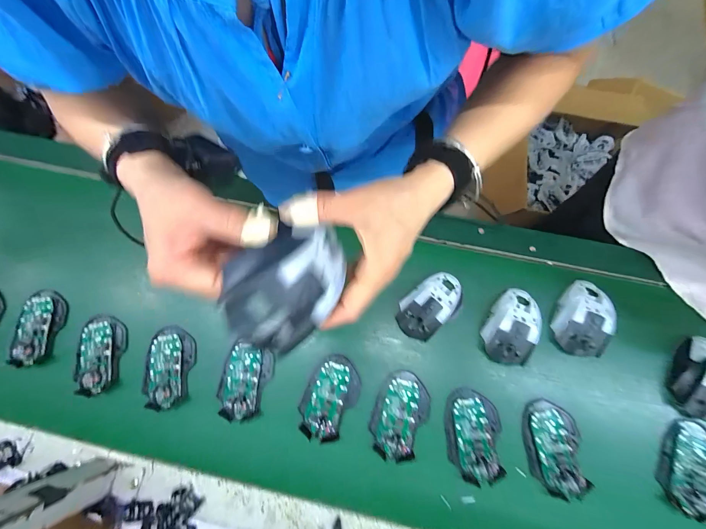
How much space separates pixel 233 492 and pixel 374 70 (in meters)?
0.517

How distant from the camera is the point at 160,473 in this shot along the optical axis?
1.346ft

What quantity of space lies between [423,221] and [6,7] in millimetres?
272

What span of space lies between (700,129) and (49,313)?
0.957m

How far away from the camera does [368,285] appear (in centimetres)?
21.2

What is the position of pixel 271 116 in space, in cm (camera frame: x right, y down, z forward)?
(-5.9, -10.7, 21.4)

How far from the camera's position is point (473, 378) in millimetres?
434

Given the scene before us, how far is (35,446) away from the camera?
0.422 m

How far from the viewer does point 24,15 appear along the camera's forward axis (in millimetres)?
167

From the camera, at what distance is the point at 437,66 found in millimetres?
200

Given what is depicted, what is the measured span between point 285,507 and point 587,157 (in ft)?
4.232

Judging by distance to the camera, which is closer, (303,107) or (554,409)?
(303,107)

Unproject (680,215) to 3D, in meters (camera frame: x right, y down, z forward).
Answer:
(0.453, -0.068, 0.410)

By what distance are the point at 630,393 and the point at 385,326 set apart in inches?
14.27

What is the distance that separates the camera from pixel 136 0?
155 mm

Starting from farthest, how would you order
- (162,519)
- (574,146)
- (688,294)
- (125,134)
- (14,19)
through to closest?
(574,146) → (688,294) → (162,519) → (125,134) → (14,19)

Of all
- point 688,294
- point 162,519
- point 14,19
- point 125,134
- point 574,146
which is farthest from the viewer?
point 574,146

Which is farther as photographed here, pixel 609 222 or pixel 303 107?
pixel 609 222

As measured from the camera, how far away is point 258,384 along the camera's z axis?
436 mm

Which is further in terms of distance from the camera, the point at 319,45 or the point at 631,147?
the point at 631,147

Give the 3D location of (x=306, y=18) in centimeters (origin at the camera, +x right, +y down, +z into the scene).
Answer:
(-2.6, -13.8, 16.6)

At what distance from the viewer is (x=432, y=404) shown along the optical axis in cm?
42.9

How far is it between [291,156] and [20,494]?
1.484 feet
